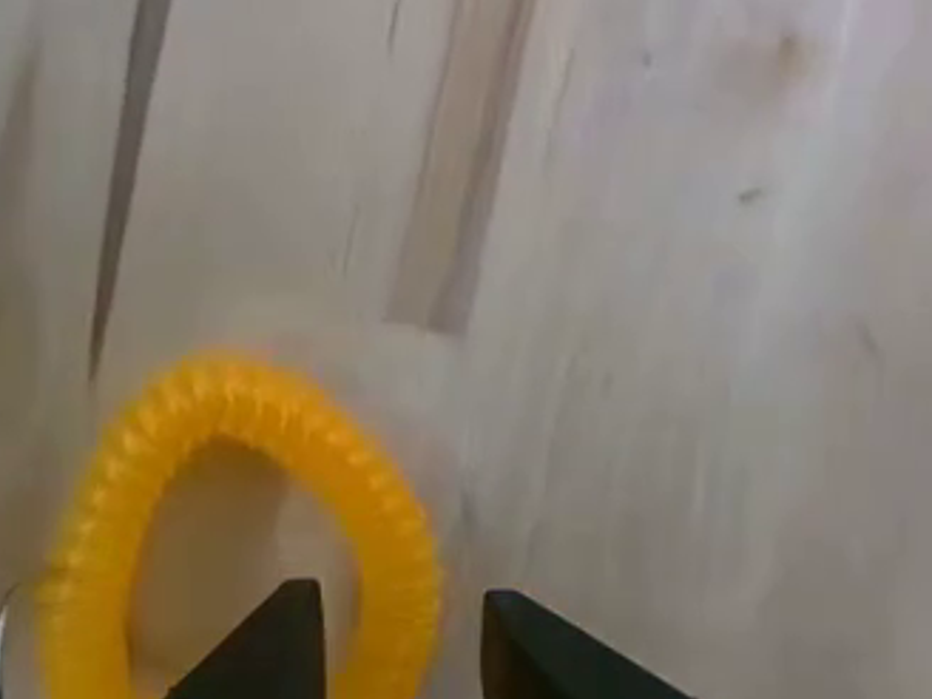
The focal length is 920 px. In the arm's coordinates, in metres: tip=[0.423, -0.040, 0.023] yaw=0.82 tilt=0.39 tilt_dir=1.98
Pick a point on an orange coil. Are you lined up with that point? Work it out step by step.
Orange coil: pixel (402, 586)
Where the gripper would land: (405, 618)
Offset right in the image ≈ -0.001 m
Offset up in the image ≈ 0.004 m
Image right, in the arm's axes = (cos(yaw), sin(yaw)) = (cos(0.82), sin(0.82)) = (0.682, 0.731)
Image up, in the arm's axes = (-sin(yaw), cos(yaw)) = (-0.731, 0.682)
Move = offset right × image right + offset up × image up = -0.001 × (0.682, 0.731) + 0.004 × (-0.731, 0.682) = (-0.004, 0.002) m
Target = tip + move = (0.423, -0.040) + (-0.004, 0.002) = (0.419, -0.038) m
Length of the move = √((-0.004)² + 0.002²) = 0.004 m
Lined up (within 0.02 m)? 0.004 < 0.02, so yes
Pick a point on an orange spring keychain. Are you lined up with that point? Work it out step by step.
Orange spring keychain: pixel (240, 387)
Where the gripper would land: (405, 618)
Offset right in the image ≈ -0.021 m
Offset up in the image ≈ 0.028 m
Image right, in the arm's axes = (cos(yaw), sin(yaw)) = (cos(0.82), sin(0.82)) = (0.682, 0.731)
Image up, in the arm's axes = (-sin(yaw), cos(yaw)) = (-0.731, 0.682)
Move = offset right × image right + offset up × image up = -0.021 × (0.682, 0.731) + 0.028 × (-0.731, 0.682) = (-0.035, 0.004) m
Target = tip + move = (0.423, -0.040) + (-0.035, 0.004) = (0.388, -0.036) m
Length of the move = √((-0.035)² + 0.004²) = 0.035 m
Lined up (within 0.02 m)? 0.035 ≥ 0.02, so no
